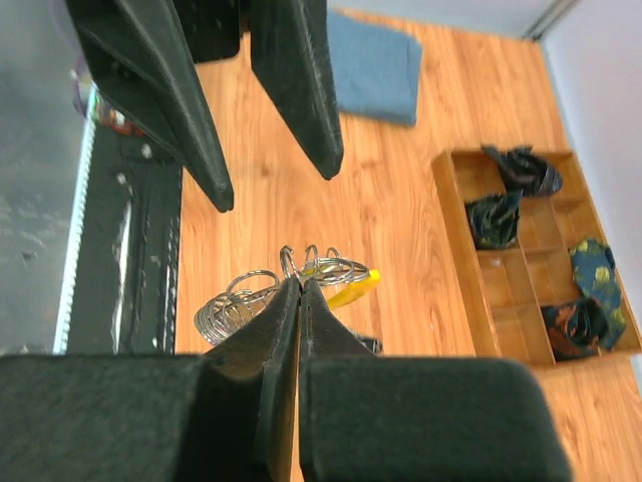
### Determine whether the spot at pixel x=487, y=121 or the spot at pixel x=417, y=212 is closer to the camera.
spot at pixel x=417, y=212

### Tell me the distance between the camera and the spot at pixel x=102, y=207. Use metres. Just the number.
0.501

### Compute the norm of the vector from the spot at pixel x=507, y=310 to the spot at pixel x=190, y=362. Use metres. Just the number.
0.638

